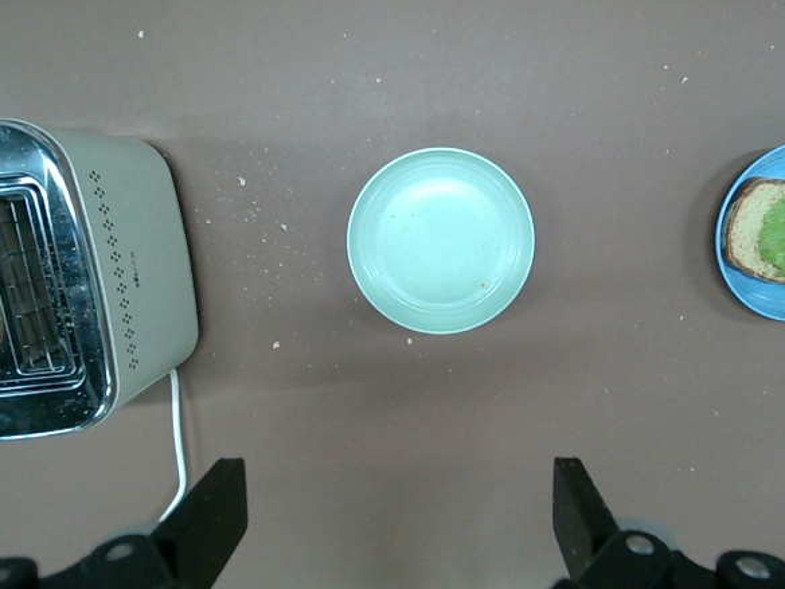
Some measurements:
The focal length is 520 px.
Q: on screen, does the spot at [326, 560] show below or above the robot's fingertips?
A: below
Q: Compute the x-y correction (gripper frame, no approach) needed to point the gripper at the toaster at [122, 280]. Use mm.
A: left by 249 mm, then up by 32 mm
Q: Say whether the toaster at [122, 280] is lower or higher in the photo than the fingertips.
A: higher
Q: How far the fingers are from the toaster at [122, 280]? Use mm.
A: 367 mm
